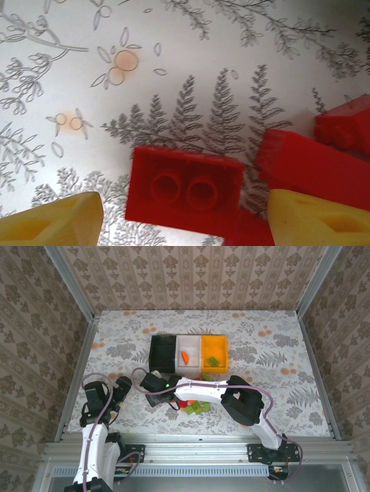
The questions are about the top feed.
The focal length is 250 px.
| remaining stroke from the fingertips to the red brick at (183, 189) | 1.2 cm |
